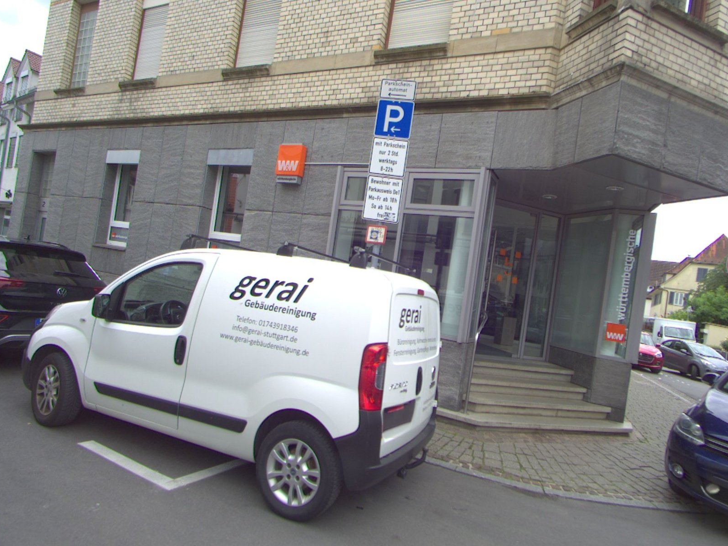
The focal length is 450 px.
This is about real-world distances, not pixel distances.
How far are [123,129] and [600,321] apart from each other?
9.59 metres

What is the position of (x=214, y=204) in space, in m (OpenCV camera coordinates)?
(-2.72, -1.19, 8.41)

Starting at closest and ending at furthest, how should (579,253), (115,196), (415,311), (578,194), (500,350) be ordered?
(415,311) < (578,194) < (579,253) < (500,350) < (115,196)

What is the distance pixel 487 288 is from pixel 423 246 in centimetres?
1108

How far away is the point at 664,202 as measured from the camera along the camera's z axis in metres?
5.74

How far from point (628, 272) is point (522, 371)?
6.70 ft

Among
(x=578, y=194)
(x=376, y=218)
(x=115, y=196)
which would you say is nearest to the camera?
(x=376, y=218)

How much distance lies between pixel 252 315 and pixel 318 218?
377 centimetres

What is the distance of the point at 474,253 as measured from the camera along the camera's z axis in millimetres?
5547

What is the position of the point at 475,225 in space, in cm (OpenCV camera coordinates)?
(139, -57, 554)

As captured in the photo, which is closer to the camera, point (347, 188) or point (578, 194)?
point (578, 194)

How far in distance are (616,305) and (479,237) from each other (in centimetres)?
264

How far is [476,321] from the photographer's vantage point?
19.3 feet

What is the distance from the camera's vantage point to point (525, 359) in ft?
23.7

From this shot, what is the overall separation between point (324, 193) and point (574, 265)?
4172 millimetres

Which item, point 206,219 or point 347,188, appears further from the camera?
point 206,219

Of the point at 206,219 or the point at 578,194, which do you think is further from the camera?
the point at 206,219

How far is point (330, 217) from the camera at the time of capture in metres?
6.77

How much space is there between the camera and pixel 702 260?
173 ft

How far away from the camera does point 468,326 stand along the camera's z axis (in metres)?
5.55

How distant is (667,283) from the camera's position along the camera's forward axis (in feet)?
178

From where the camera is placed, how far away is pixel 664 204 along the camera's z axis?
19.1 feet

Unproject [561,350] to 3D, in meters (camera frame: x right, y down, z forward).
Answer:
(3.24, 1.22, 7.18)
